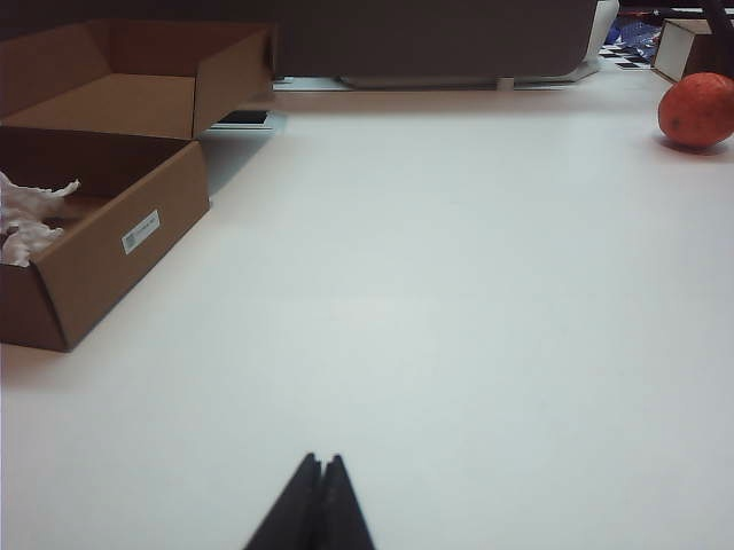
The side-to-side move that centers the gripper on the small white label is 15.4 cm to the left.
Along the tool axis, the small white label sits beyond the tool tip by 25.7 cm.
